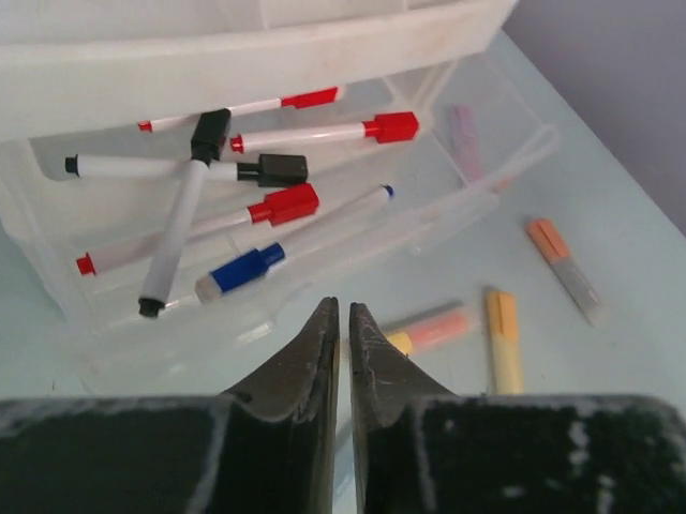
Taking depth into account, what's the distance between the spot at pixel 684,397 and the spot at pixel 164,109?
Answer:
About 0.508m.
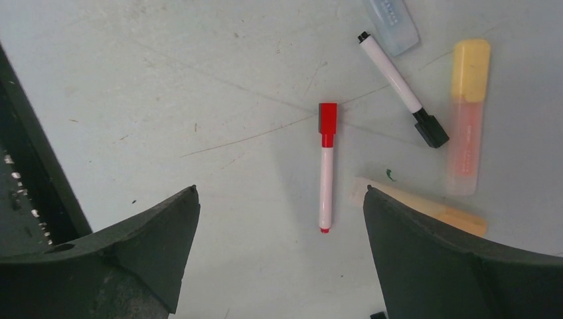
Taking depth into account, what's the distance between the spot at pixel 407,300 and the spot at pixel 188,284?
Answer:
About 0.208m.
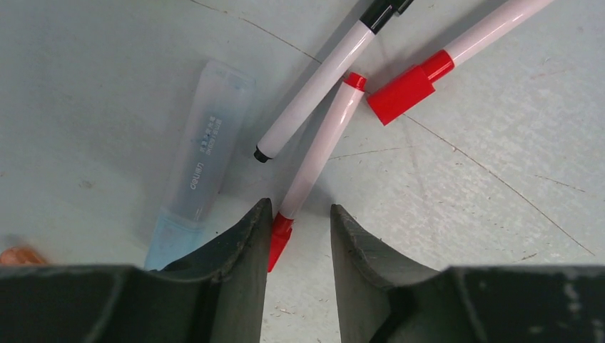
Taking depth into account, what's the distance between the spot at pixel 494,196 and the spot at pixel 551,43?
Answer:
About 0.064m.
